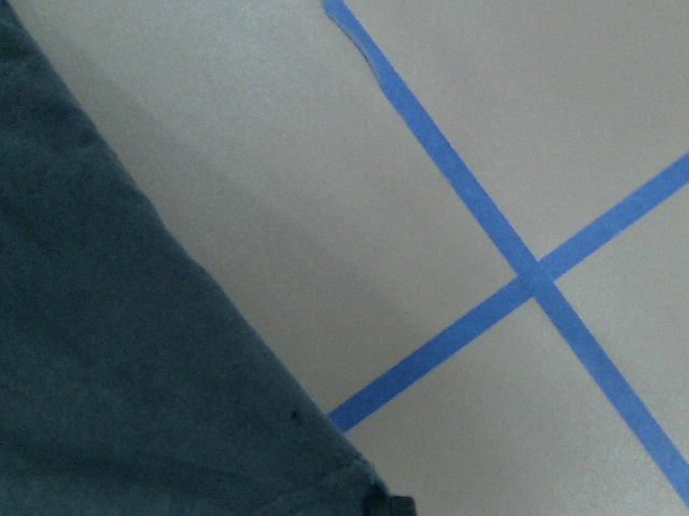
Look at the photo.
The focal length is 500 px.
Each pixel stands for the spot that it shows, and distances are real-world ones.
the point at (270, 300)–the point at (623, 118) distance: 17 cm
the point at (13, 444)–the point at (134, 88) distance: 15 cm
the point at (41, 161)–the point at (6, 75) distance: 4 cm
the point at (270, 300) distance from lens: 20 cm
the point at (6, 75) distance to camera: 20 cm
the point at (134, 88) distance from lens: 21 cm
nearest pick (the point at (13, 444), the point at (623, 118)): The point at (13, 444)
